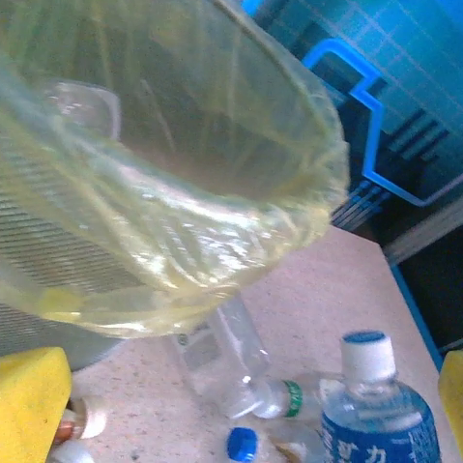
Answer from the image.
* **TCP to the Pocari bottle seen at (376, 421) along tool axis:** 7.0 centimetres
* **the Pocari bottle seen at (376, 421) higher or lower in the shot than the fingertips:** lower
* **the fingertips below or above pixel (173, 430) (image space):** above
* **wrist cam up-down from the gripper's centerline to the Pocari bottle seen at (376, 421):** down by 11.6 centimetres
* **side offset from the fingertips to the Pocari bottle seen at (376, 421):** right by 6.9 centimetres
